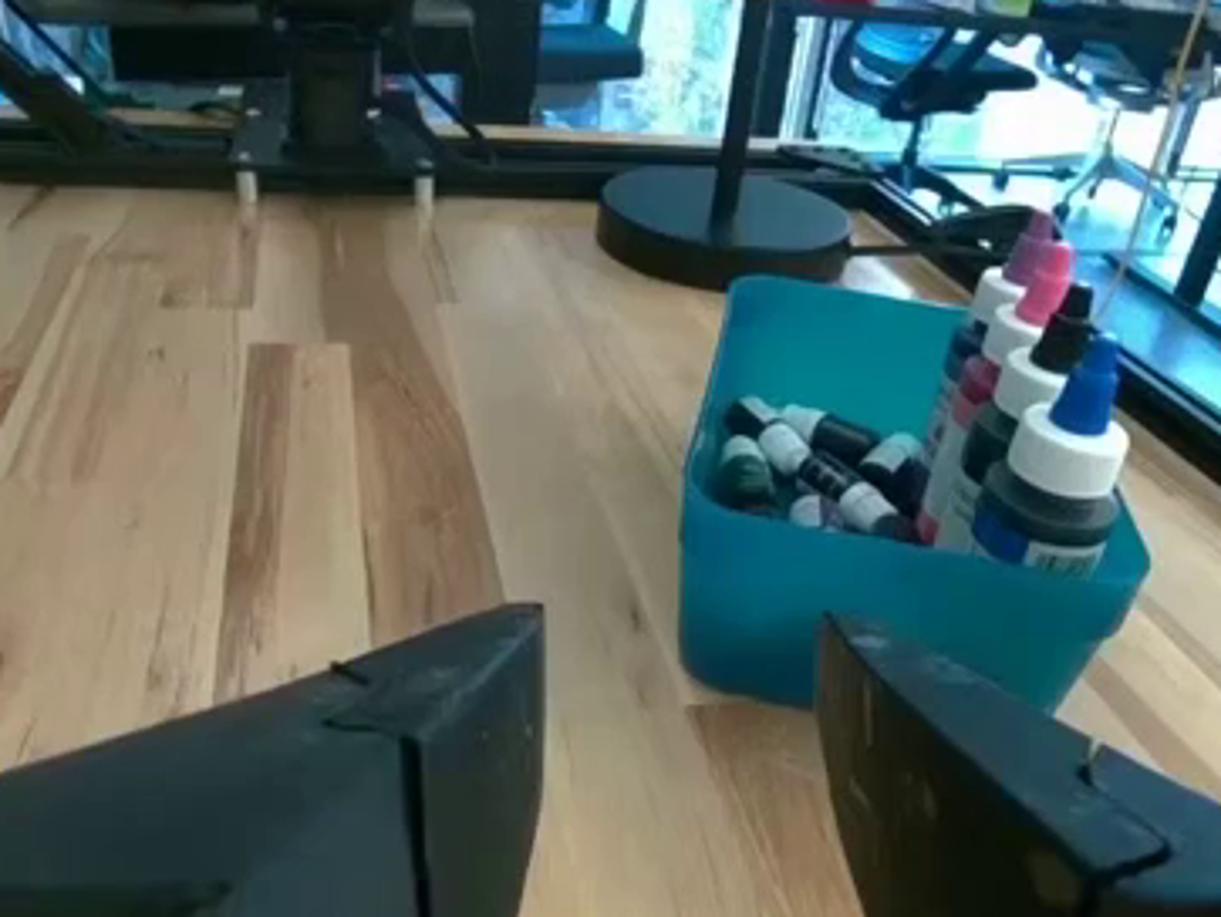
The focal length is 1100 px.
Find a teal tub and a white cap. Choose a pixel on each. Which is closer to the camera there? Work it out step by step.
Teal tub: at (834, 348), depth ≈ 45.0 cm
White cap: at (1060, 460), depth ≈ 27.8 cm
Depths: 27.8 < 45.0
Closer: white cap
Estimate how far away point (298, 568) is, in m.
0.354
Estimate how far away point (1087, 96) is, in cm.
335.6
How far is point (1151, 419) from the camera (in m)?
0.513
